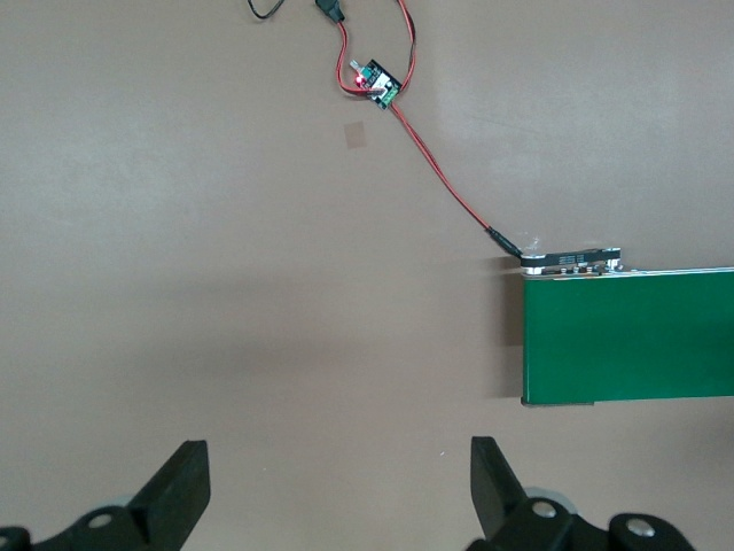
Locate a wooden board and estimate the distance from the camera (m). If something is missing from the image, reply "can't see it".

can't see it

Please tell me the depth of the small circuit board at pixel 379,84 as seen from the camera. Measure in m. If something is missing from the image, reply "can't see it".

0.522

